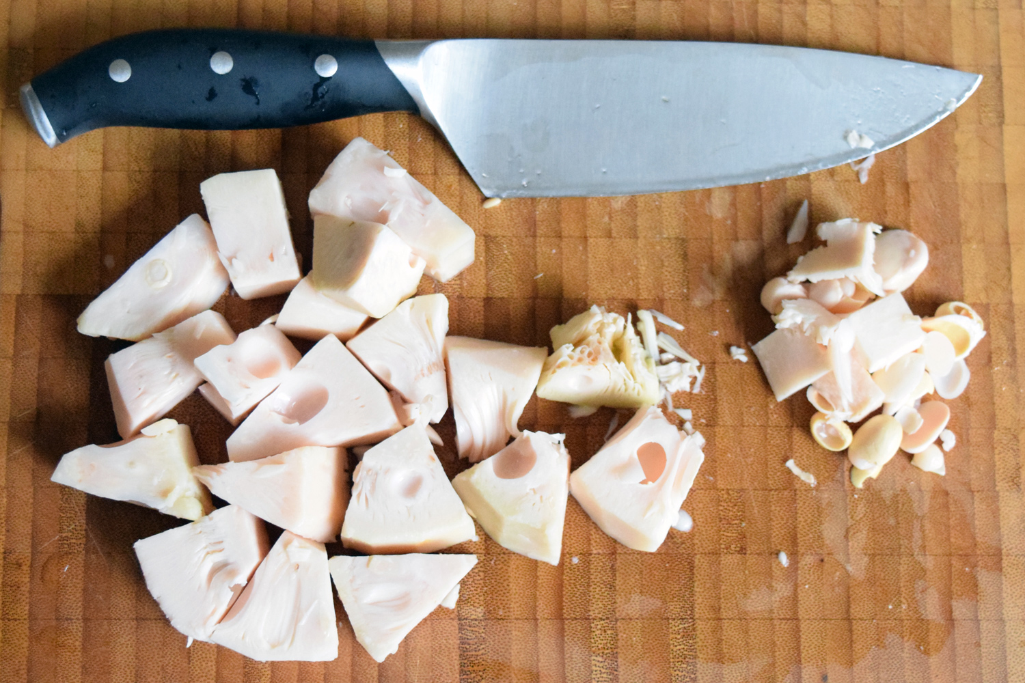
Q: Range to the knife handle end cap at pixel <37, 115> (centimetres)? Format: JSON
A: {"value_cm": 29.1}
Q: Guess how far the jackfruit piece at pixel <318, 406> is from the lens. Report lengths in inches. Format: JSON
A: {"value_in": 11.7}
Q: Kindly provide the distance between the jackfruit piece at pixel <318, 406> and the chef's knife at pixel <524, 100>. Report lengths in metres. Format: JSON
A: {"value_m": 0.123}
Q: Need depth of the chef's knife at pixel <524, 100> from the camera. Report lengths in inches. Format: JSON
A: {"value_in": 12.0}
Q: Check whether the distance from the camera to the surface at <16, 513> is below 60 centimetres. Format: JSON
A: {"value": true}
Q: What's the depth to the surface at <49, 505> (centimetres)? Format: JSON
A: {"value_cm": 30.1}
